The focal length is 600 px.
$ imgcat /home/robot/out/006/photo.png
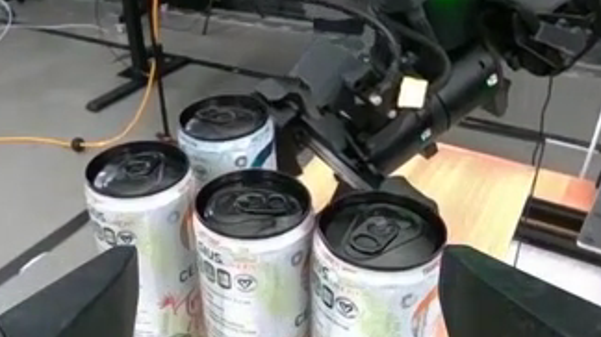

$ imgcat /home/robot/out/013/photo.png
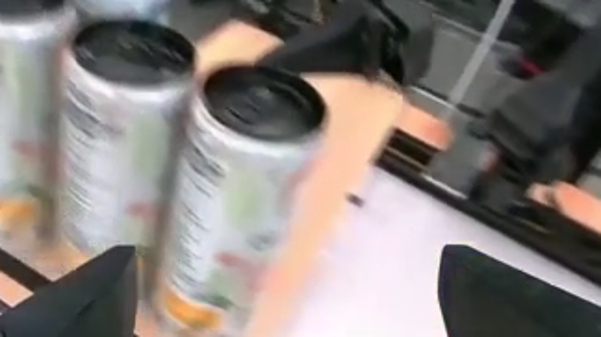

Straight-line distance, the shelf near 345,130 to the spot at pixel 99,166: 0.3 m.
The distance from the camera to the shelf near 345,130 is 0.5 m.
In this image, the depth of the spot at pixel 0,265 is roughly 0.3 m.
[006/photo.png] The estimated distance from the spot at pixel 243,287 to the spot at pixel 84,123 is 2.7 m.
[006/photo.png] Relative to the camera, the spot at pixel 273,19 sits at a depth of 3.9 m.
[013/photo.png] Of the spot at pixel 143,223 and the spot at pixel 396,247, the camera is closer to the spot at pixel 143,223.
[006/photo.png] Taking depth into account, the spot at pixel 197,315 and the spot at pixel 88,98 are 2.9 m apart.
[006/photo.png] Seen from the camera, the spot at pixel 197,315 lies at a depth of 0.3 m.
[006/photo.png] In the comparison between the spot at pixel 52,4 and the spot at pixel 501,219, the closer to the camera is the spot at pixel 501,219.
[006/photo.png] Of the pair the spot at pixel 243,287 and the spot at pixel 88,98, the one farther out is the spot at pixel 88,98.
